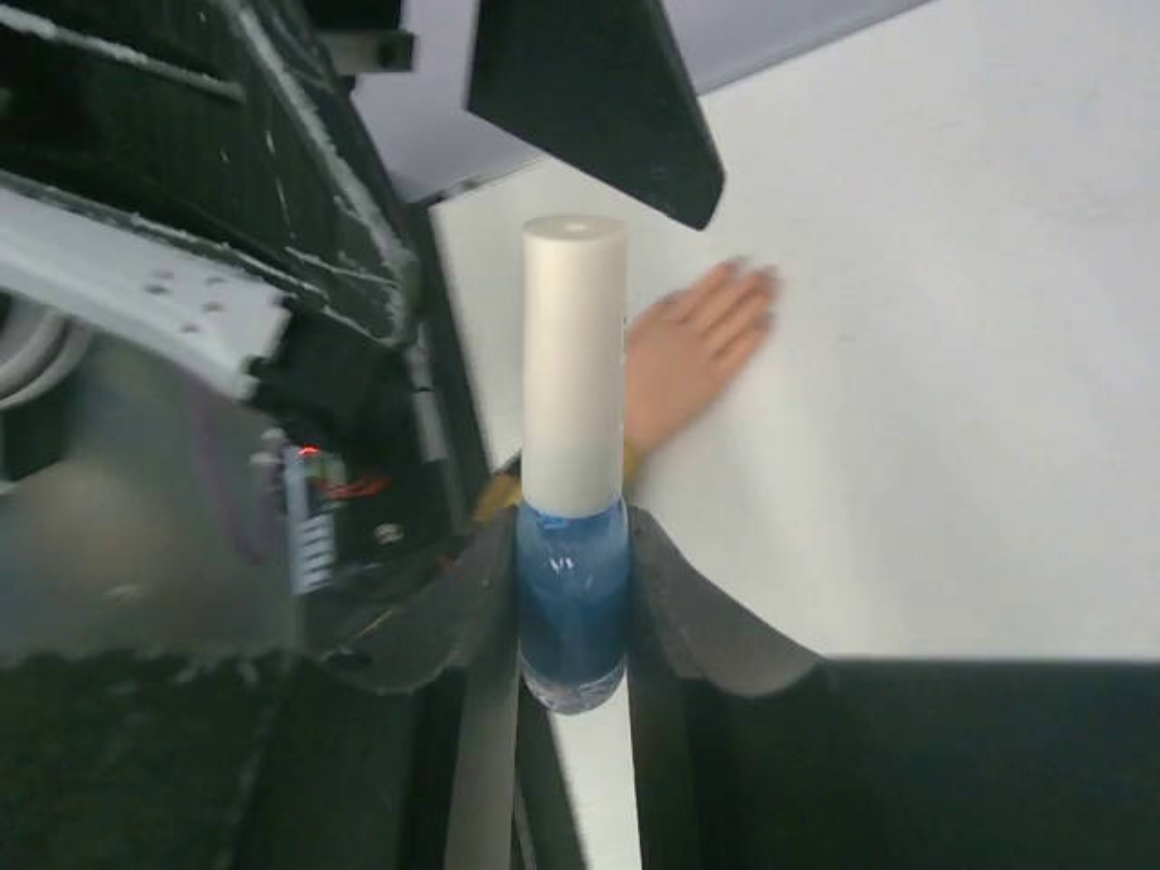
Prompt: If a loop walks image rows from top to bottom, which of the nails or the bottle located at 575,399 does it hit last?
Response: the bottle

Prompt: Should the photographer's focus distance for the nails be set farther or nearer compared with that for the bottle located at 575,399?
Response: farther

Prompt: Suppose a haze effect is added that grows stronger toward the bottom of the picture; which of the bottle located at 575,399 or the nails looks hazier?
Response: the bottle

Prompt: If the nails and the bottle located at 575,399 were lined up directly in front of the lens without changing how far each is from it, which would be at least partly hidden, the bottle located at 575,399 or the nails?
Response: the nails

